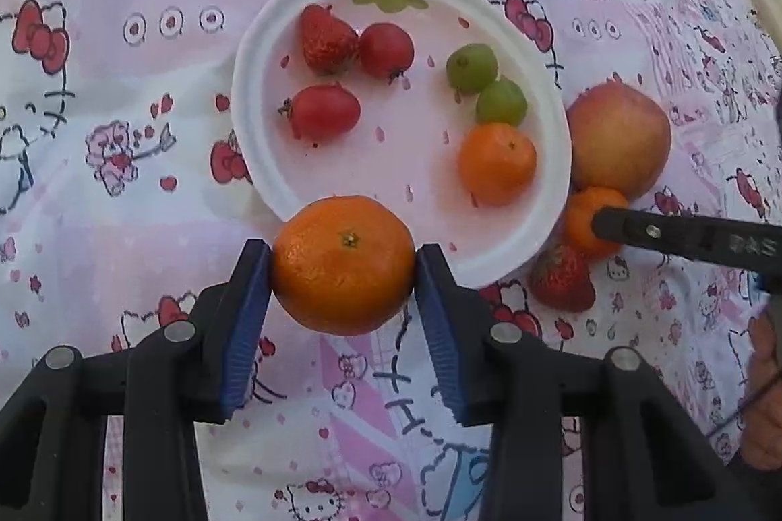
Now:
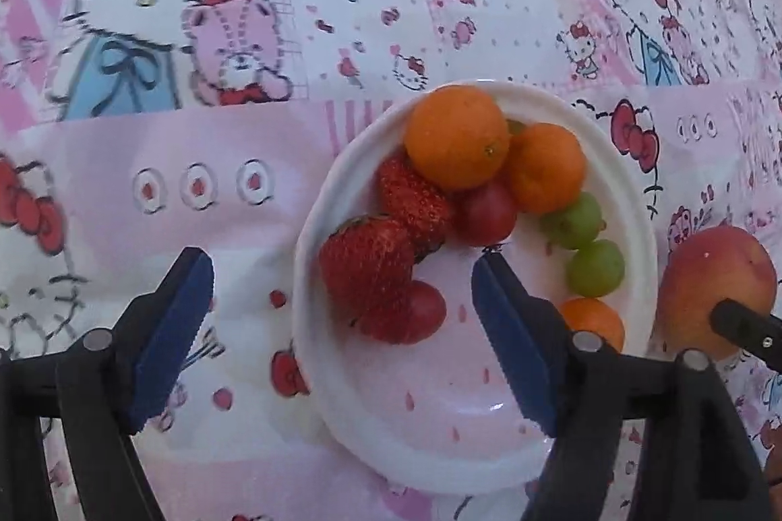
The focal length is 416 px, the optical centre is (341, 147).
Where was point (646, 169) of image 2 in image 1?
[542, 49]
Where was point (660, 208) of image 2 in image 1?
[563, 84]
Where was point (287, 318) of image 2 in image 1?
[228, 116]
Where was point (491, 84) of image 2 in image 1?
out of view
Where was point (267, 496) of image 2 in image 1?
[196, 273]
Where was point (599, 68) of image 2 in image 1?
out of view
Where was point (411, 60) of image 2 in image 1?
out of view
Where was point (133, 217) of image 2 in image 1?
[120, 46]
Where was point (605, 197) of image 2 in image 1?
[504, 59]
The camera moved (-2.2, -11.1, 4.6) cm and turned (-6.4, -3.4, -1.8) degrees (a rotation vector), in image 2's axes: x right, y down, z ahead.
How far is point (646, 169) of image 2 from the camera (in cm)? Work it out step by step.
Match in image 1: (542, 49)
Lens distortion: too large to triangulate
Depth by eye ≈ 20.8 cm
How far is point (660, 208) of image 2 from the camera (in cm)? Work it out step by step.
Match in image 1: (563, 84)
Lens distortion: too large to triangulate
Depth by eye ≈ 20.7 cm
